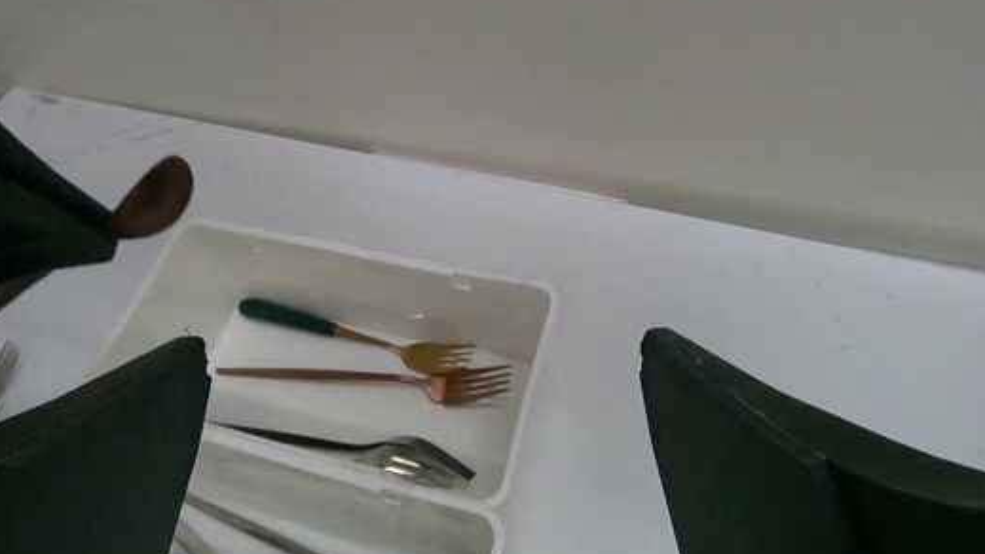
Prompt: On which side, left or right, of the fingers is the fork located at (460,387)? Tell me briefly.
Response: Pretty sure it's right.

Prompt: If the gripper were to line up with the copper spoon located at (148,209), would it shift left or right? Tell me briefly.
Response: Left!

Prompt: By how much should the gripper move forward to bring its tips level with the fork located at (460,387)? Tell me briefly.
Response: About 0.176 m along the axis.

